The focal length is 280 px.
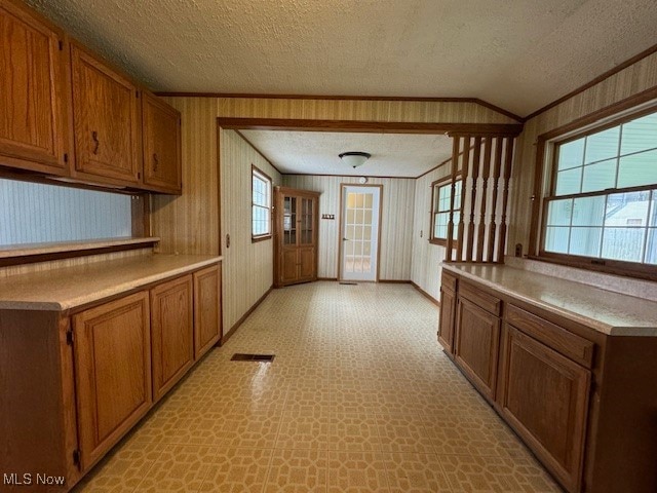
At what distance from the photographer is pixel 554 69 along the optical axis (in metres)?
1.92

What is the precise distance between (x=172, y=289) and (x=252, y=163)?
2.33 m

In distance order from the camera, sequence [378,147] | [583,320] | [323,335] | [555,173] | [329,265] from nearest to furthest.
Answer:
[583,320] → [555,173] → [323,335] → [378,147] → [329,265]

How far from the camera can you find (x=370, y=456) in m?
1.55

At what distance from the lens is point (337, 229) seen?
608 cm

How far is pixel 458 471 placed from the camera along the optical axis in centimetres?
147

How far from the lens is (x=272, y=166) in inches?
201

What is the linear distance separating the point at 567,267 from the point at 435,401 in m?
1.39

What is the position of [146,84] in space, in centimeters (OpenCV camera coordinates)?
(-162, -144, 246)

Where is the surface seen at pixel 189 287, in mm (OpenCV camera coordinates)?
(-1095, 319, 2172)

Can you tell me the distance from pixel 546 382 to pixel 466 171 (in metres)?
1.96

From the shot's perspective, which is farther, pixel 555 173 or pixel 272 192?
pixel 272 192

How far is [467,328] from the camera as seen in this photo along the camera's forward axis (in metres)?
2.28

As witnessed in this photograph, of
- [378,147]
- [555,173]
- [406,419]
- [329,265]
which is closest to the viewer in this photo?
[406,419]

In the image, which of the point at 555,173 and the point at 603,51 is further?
the point at 555,173

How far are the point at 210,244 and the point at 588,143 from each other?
3.24 m

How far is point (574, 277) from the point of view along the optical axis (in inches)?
77.3

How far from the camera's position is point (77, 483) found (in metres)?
1.32

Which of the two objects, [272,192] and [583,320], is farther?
[272,192]

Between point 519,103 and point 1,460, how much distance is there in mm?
3993

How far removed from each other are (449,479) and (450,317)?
1.40 meters

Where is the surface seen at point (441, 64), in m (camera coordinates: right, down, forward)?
(0.83, -1.34, 2.02)

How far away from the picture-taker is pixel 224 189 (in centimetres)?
282
